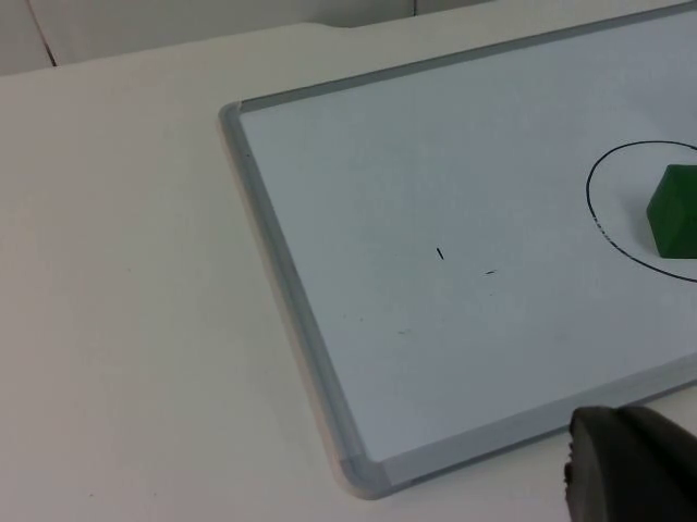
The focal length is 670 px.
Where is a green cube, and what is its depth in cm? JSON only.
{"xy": [671, 211], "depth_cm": 47.0}
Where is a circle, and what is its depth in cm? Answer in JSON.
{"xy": [618, 203], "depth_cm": 52.8}
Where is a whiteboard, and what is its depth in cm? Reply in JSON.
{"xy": [480, 287], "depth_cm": 47.6}
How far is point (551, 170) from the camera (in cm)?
55.5
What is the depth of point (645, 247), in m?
0.499
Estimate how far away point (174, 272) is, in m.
0.493
